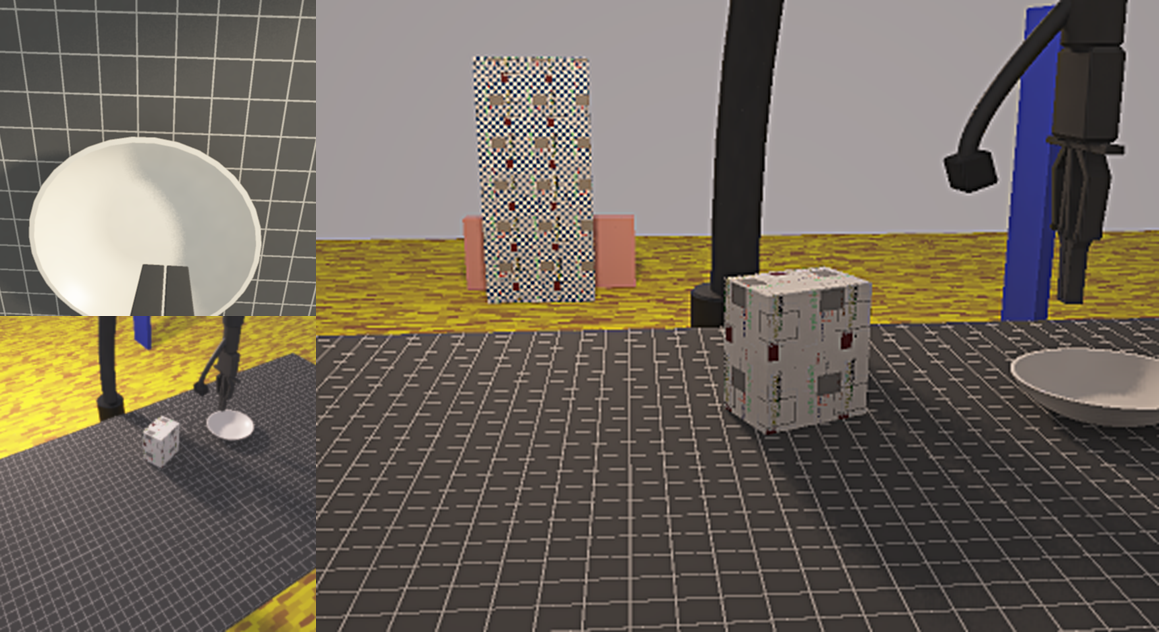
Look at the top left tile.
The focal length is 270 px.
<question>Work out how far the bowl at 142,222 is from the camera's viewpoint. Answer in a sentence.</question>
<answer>Along the camera's viewing axis, the bowl at 142,222 is 184 millimeters out.</answer>
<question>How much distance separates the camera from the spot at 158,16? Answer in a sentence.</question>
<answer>By my estimate, the spot at 158,16 is 146 millimeters from the camera.</answer>
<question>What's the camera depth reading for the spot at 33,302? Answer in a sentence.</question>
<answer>The spot at 33,302 sits 219 millimeters from the camera.</answer>
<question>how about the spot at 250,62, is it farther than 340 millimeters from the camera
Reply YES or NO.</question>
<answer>NO</answer>
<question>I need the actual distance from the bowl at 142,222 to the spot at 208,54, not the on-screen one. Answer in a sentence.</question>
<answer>Measured in 3D, the distance from the bowl at 142,222 to the spot at 208,54 is 114 millimeters.</answer>
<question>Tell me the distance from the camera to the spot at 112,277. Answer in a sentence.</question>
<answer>The photo places the spot at 112,277 at a depth of 195 millimeters.</answer>
